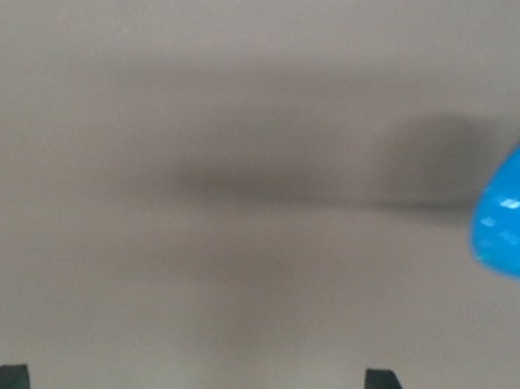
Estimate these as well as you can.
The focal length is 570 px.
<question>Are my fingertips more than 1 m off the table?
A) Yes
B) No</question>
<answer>B</answer>
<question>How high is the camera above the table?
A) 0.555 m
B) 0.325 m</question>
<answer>A</answer>
